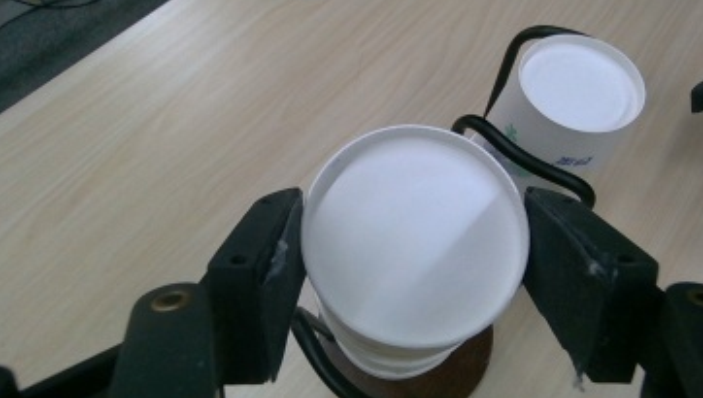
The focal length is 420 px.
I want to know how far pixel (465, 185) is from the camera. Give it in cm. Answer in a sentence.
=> From the viewpoint of this photo, pixel (465, 185) is 9.6 cm away.
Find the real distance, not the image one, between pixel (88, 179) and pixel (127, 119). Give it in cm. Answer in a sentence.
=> In the real scene, pixel (88, 179) and pixel (127, 119) are separated by 5.6 cm, point to point.
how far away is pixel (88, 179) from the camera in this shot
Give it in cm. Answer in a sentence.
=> The depth at pixel (88, 179) is 32.2 cm.
